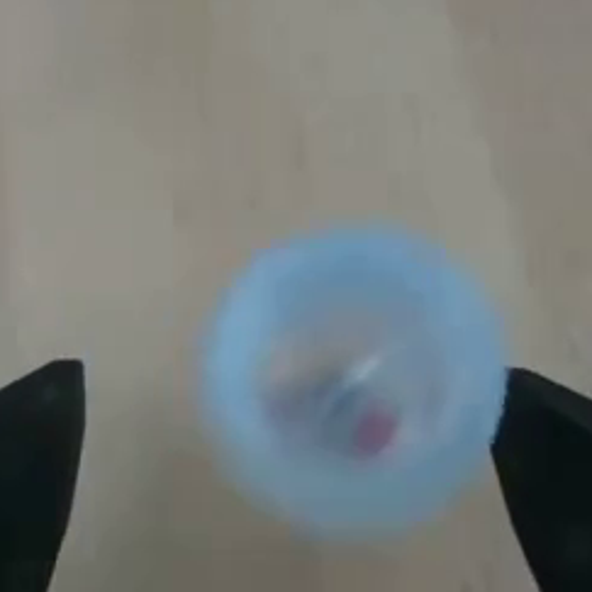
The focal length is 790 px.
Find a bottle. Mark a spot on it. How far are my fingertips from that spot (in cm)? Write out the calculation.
Where the fingertips would meet: pixel (292, 403), depth ≈ 11.0 cm
Bottle: pixel (354, 339), depth ≈ 14.1 cm
Forward = object depth - fingertip depth = 14.1 - 11.0 = 3.1 cm
Right of the fingertips ≈ 1.4 cm
Down from the fingertips ≈ -0.6 cm
Distance = sqrt(forward^2 + right^2 + down^2) = sqrt(3.1^2 + 1.4^2 + (-0.6)^2) = 3.5 cm
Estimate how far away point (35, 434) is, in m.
0.084
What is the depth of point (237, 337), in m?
0.143
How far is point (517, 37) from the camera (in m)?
0.156
